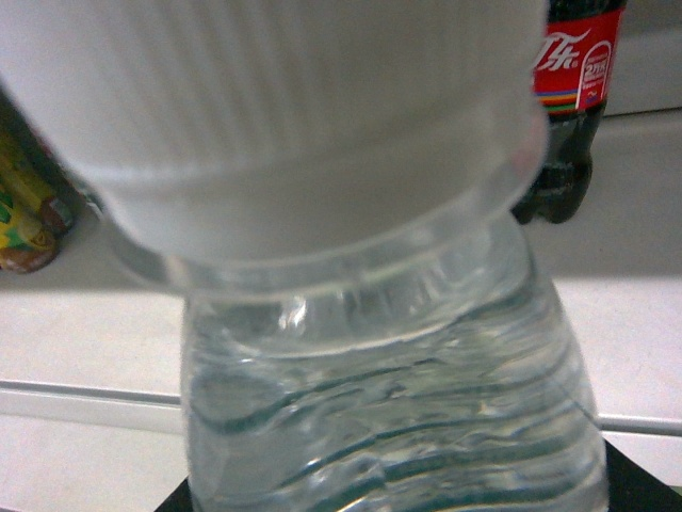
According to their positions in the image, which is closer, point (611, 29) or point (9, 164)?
point (611, 29)

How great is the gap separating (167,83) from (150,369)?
0.792 feet

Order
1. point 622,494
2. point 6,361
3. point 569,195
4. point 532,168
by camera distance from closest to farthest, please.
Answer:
point 622,494 < point 532,168 < point 569,195 < point 6,361

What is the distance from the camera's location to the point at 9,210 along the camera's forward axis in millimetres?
475

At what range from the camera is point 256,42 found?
213 millimetres

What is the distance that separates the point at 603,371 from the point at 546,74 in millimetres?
188

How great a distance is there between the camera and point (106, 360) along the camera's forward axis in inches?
14.98

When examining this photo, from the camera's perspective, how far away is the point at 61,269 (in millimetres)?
520

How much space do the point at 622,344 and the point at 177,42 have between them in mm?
312

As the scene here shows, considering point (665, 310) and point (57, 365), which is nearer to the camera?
point (665, 310)

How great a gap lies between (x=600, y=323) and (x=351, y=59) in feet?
0.76

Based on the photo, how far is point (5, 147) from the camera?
489 millimetres

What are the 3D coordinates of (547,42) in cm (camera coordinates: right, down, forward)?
(11.2, -12.6, 23.8)

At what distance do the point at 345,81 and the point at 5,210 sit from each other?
1.514 feet

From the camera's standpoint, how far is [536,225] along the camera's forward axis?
0.37 metres

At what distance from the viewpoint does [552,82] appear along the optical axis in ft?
0.91

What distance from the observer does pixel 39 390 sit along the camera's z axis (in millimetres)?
377

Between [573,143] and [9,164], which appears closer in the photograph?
[573,143]

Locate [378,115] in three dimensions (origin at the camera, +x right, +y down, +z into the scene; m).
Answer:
(0.015, -0.076, 0.215)

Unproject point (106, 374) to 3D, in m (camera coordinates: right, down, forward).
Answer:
(-0.210, 0.095, 0.367)

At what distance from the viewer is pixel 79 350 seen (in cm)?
39.8

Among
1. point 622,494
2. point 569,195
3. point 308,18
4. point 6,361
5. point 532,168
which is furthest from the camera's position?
point 6,361

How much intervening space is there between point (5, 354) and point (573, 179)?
1.774ft
